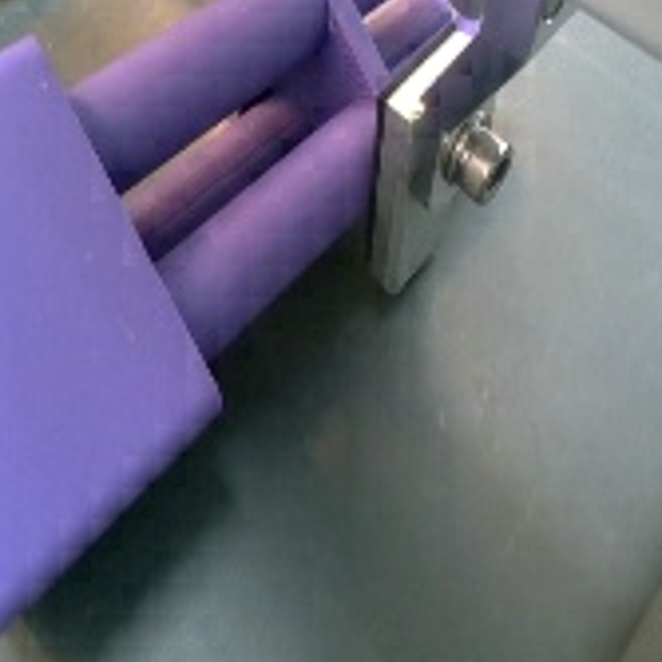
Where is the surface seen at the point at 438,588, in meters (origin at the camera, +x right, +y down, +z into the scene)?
(0.019, 0.035, 0.114)

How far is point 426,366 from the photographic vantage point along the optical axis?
0.14m

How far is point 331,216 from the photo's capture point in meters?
0.12

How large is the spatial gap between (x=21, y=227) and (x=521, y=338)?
0.10 metres

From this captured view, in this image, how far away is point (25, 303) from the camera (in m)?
0.09

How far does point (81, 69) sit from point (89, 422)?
0.11m

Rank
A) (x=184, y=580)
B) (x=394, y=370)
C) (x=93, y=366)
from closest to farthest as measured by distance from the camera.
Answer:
(x=93, y=366), (x=184, y=580), (x=394, y=370)

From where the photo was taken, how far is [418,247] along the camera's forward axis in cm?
13.6

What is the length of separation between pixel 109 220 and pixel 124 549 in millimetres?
48

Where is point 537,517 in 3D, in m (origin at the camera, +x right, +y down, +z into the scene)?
(0.039, 0.027, 0.121)

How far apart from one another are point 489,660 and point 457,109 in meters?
0.08

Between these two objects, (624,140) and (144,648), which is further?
(624,140)

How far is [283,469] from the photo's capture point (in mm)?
122

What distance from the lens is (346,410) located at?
12.9 centimetres

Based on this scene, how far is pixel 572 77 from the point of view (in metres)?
0.18

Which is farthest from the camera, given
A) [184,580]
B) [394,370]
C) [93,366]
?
[394,370]

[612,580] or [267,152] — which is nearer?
[612,580]

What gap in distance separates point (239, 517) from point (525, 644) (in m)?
0.05

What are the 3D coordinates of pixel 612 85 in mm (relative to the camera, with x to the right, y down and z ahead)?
(82, -54, 182)

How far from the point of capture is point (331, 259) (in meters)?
0.15

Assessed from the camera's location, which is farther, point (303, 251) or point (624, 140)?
point (624, 140)

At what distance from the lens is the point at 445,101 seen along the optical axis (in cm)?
11.9

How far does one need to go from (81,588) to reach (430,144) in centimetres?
9.0
